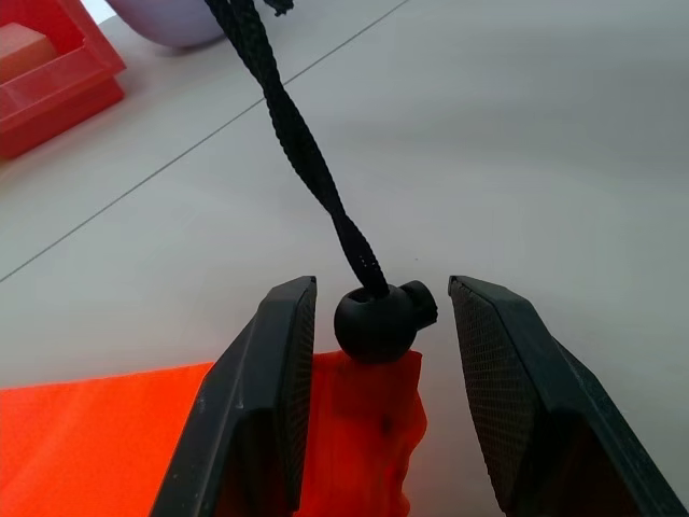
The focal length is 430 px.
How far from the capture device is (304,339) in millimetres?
88

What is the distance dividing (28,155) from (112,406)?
0.911 ft

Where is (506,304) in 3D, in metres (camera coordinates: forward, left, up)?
(0.077, -0.030, -0.008)

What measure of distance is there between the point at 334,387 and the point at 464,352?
0.03 meters

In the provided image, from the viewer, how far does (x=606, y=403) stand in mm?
62

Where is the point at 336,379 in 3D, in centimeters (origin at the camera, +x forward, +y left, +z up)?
(10.6, 0.2, -3.0)

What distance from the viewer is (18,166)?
0.31 metres

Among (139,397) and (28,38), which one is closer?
(139,397)

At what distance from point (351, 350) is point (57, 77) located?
32.5 cm

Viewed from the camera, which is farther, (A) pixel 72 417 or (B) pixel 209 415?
(A) pixel 72 417

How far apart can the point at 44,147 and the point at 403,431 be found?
356 mm

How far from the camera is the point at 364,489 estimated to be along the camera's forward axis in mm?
92

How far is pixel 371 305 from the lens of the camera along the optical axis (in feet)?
0.33

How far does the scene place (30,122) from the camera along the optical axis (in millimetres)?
309

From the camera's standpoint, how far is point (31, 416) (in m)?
0.14

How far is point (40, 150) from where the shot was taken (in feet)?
1.05

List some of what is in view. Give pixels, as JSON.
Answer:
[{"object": "twisted black cord", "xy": [296, 151]}, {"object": "round black cord stopper", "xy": [379, 321]}]

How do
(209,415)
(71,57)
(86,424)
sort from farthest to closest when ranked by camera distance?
(71,57), (86,424), (209,415)
